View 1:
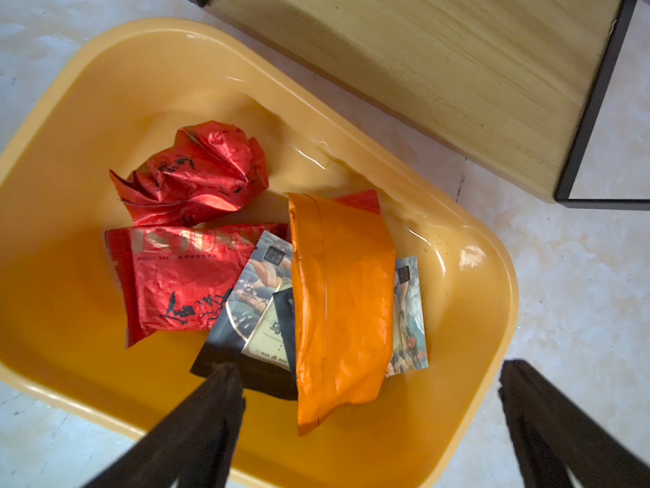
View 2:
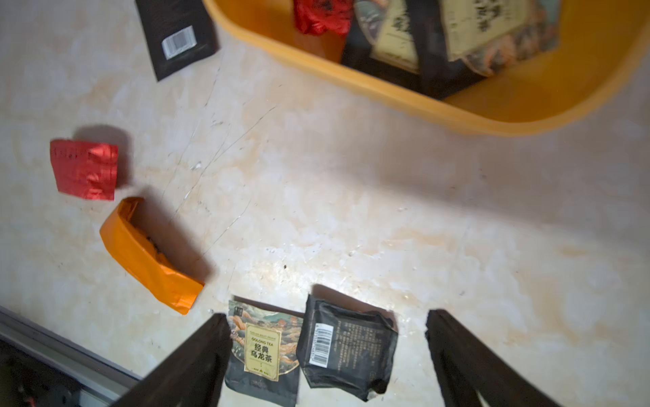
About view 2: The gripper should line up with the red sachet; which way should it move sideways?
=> Left
